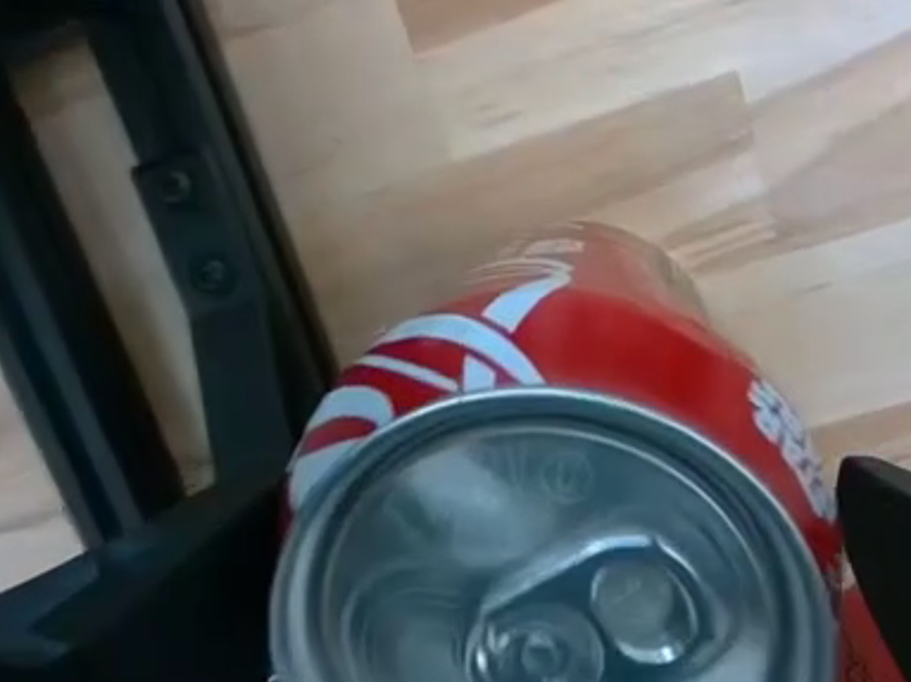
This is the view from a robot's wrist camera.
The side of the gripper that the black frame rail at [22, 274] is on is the left.
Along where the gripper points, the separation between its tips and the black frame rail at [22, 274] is 82 mm.
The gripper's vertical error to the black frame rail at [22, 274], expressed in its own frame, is 10 mm up.
